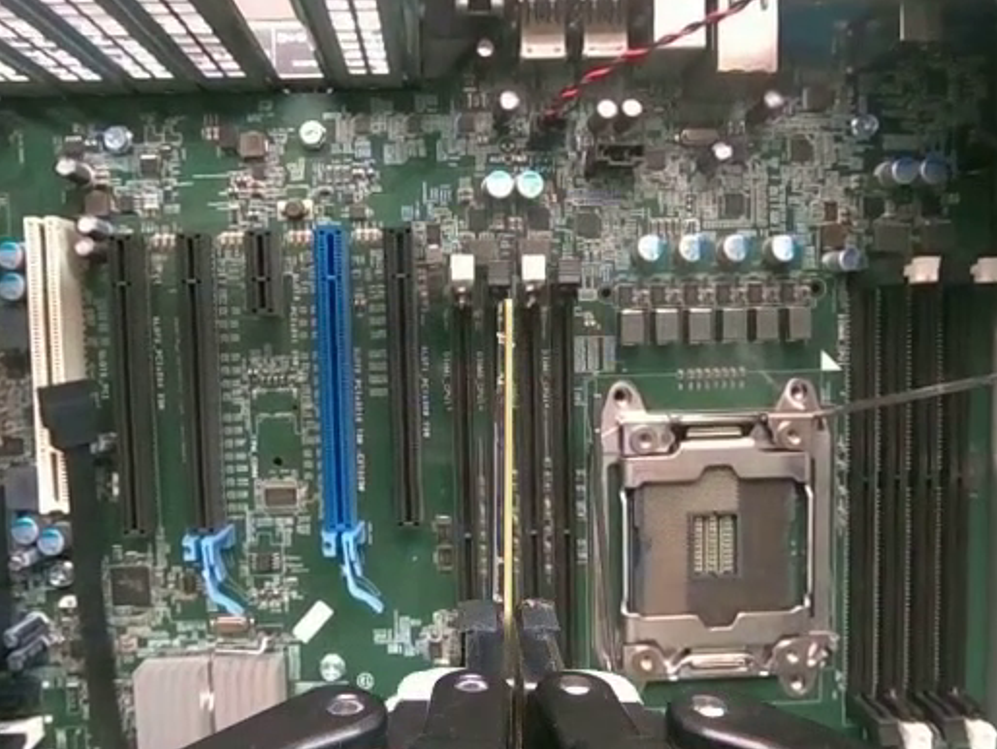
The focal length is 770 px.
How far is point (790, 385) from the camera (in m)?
0.24
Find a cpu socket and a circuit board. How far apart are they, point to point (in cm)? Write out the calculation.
Cpu socket: pixel (718, 544), depth ≈ 24.2 cm
Circuit board: pixel (229, 200), depth ≈ 23.2 cm
Offset in the image plane ≈ 18.6 cm
Depth offset = 24.2 - 23.2 = 1.0 cm
Straight-line distance = sqrt(offset in the image plane^2 + depth offset^2) = sqrt(18.6^2 + 1.0^2) = 18.6 cm
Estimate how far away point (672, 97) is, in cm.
23.5
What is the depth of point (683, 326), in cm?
23.5
